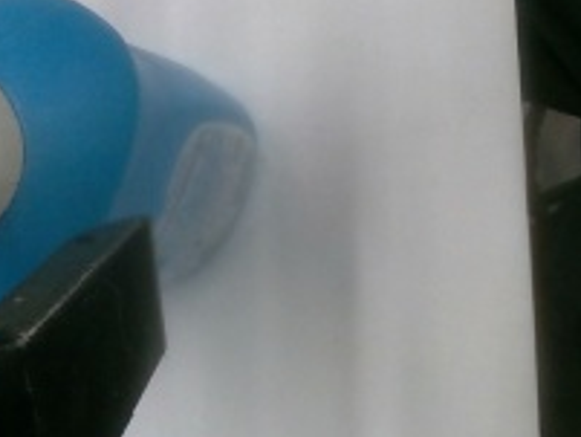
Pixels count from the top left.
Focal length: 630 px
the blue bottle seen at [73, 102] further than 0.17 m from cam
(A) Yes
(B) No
B
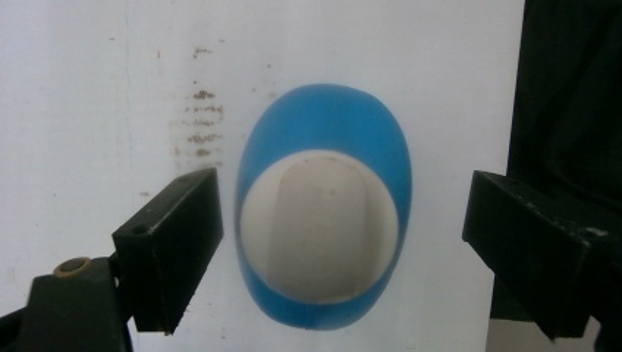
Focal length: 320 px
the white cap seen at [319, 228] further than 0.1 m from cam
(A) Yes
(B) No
B
